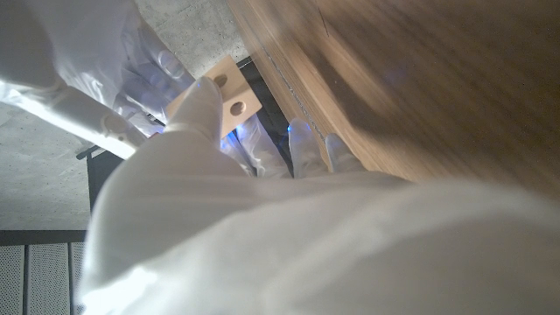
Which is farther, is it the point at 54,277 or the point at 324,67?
the point at 54,277

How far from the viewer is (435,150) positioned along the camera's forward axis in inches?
4.36

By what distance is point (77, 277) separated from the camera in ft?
3.85

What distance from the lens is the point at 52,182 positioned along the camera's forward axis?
2.983 feet

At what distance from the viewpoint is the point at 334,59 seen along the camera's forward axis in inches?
6.54

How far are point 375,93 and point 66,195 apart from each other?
57.57 inches

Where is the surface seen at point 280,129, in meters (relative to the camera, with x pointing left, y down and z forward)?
(-0.016, -0.103, 0.653)

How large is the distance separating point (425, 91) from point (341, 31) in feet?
0.24

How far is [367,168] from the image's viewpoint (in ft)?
0.69

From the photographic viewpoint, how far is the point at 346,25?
5.18 inches

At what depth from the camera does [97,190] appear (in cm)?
76.0

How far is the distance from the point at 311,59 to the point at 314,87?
0.04 m

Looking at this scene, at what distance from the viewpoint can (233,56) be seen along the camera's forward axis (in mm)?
810

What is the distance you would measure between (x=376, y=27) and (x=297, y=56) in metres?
0.16

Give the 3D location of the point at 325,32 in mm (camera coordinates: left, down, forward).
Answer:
(-41, -98, 161)

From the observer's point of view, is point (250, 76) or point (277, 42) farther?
point (250, 76)

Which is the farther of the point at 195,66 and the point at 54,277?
the point at 54,277

